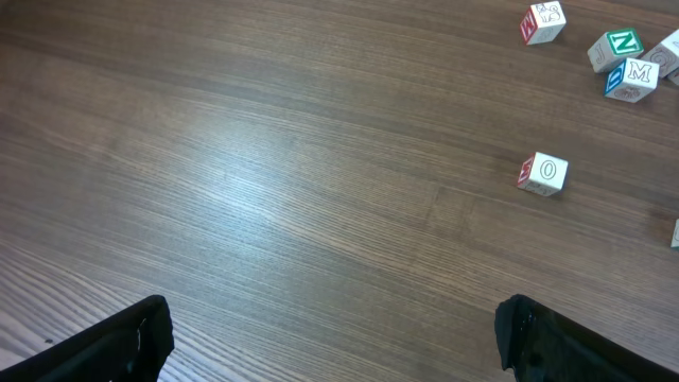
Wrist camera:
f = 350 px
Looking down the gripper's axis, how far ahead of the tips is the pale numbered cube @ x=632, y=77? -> approximately 11.8 in
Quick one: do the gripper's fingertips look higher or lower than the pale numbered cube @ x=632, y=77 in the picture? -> lower
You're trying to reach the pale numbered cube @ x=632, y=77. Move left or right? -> right
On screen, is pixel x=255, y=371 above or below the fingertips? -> below
